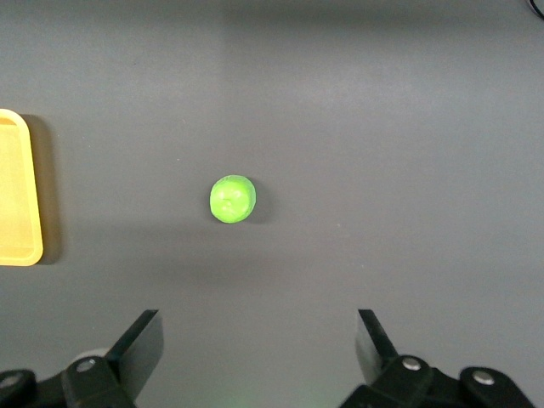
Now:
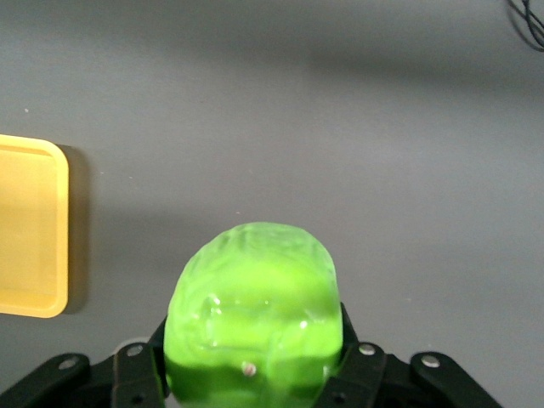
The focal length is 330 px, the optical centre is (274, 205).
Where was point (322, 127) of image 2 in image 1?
[241, 74]
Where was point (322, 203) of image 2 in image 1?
[250, 143]
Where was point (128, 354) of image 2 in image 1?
on the gripper
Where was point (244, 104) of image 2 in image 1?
[171, 62]
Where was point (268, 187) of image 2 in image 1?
[201, 134]
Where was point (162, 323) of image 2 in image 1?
on the gripper
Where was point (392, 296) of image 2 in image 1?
[323, 222]
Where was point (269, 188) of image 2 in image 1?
[203, 134]
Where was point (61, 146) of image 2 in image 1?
[22, 115]
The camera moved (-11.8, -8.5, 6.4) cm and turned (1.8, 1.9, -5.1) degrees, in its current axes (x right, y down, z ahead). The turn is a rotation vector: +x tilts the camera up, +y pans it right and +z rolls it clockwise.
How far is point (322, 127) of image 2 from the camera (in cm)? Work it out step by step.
Same point in image 1: (241, 74)
Lens distortion: small
With the camera's turn undone = (241, 74) rotated by (-1.8, -1.9, 5.1) degrees = (242, 83)
Parallax in x = 242 - 322 = -80 px
Pixels from centre = 242 - 274 = -32 px
Depth = (focal length * move right - pixels from centre * move ahead) / parallax = (330 * (-11.8) - (-32) * 6.4) / (-80) = (-3894 - (-204.8)) / (-80) = -3689.2 / (-80) = 46.1 cm
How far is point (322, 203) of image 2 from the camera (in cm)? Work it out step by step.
Same point in image 1: (250, 143)
Lens distortion: small
With the camera's turn undone = (250, 143) rotated by (-1.8, -1.9, 5.1) degrees = (244, 151)
Parallax in x = 244 - 322 = -78 px
Pixels from centre = 244 - 274 = -30 px
Depth = (focal length * move right - pixels from centre * move ahead) / parallax = (330 * (-11.8) - (-30) * 6.4) / (-78) = (-3894 - (-192)) / (-78) = -3702 / (-78) = 47.5 cm
